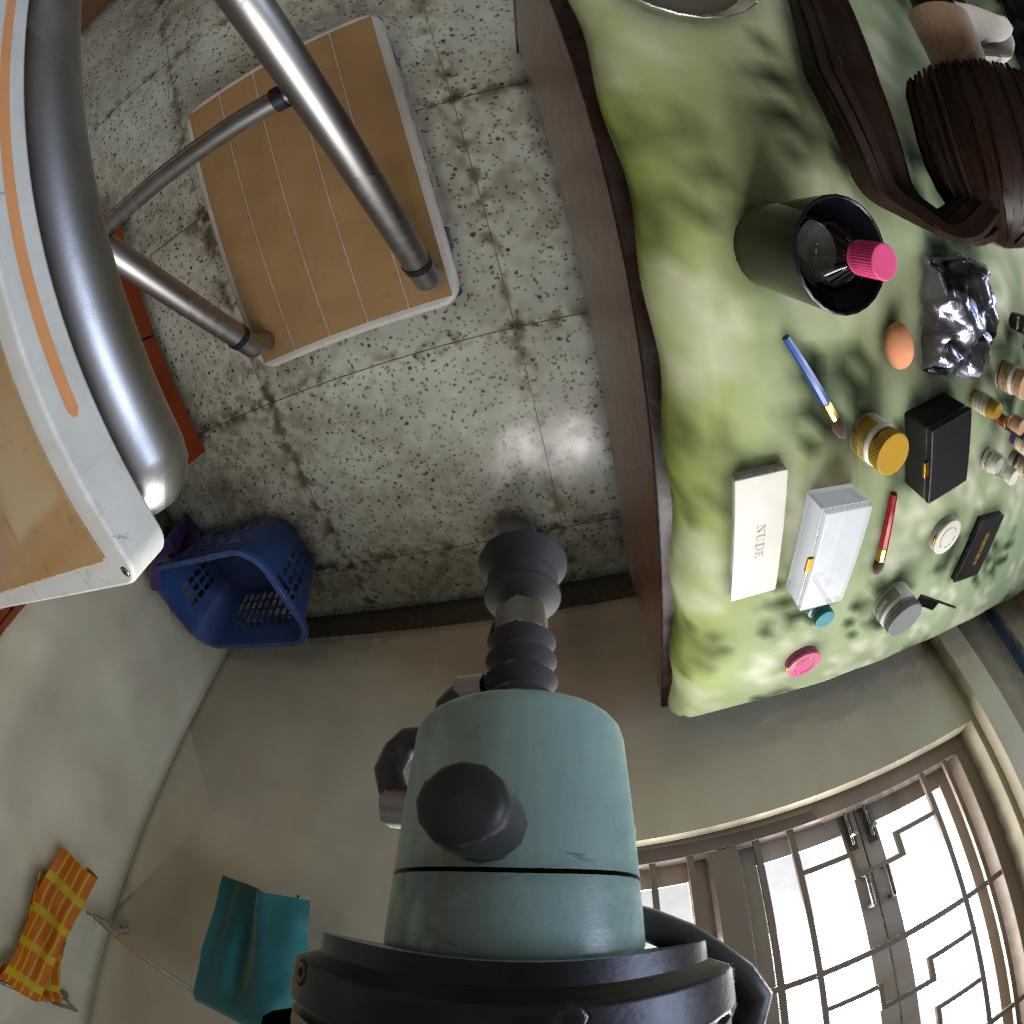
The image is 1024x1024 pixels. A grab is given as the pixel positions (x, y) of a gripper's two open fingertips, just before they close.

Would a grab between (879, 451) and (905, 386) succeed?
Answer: No

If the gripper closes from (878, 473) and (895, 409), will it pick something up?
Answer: Yes

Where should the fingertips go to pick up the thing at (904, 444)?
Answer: [[861, 469], [893, 415]]

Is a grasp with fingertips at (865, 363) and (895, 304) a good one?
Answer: No

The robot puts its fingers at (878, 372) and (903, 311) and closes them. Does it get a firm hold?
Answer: Yes

